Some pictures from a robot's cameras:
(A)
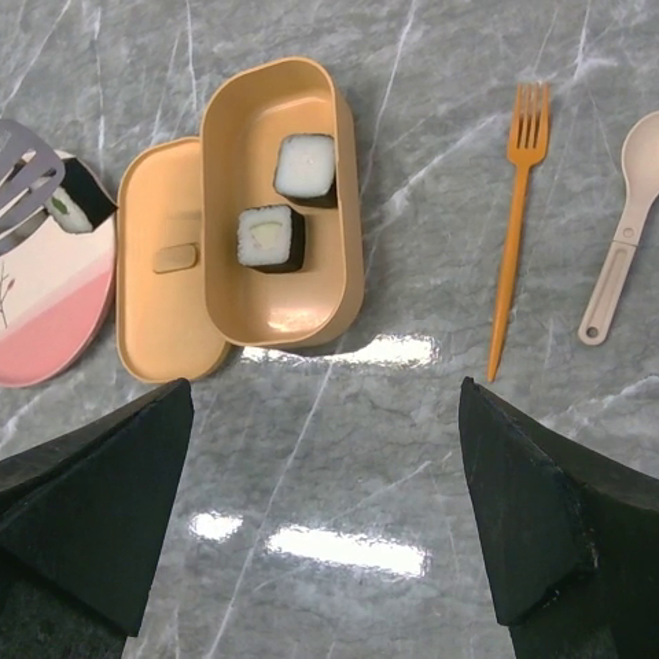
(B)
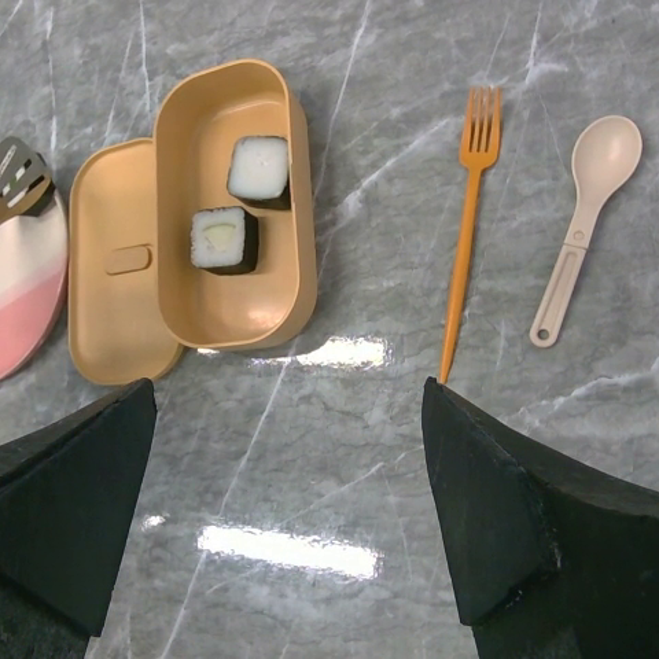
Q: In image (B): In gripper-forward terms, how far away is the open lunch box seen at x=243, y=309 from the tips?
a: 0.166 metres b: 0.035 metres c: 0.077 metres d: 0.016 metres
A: a
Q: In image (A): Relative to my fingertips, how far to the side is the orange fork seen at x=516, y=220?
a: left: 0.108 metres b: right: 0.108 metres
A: b
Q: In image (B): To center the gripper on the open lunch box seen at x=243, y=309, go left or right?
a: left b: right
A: a
